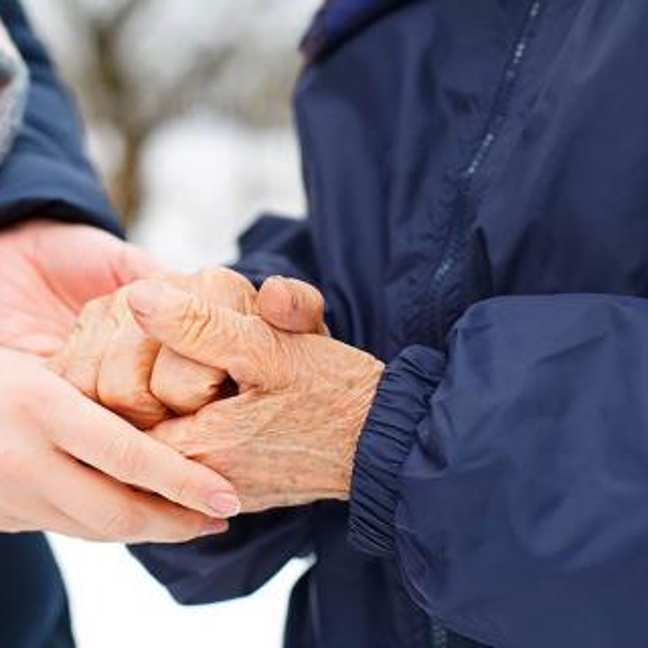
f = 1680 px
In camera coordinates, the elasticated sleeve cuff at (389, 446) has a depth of 76.5 cm.
